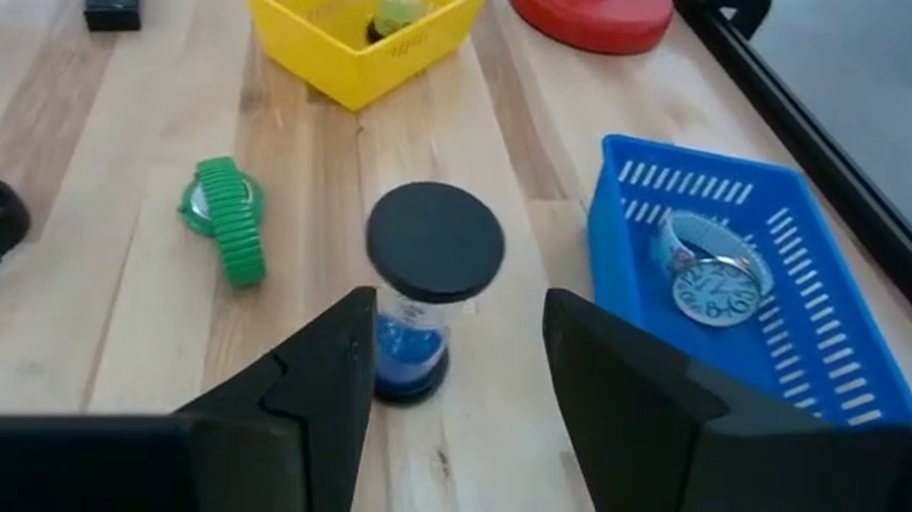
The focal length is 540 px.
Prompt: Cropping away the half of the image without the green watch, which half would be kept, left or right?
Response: left

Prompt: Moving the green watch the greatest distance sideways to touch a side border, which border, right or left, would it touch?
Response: right

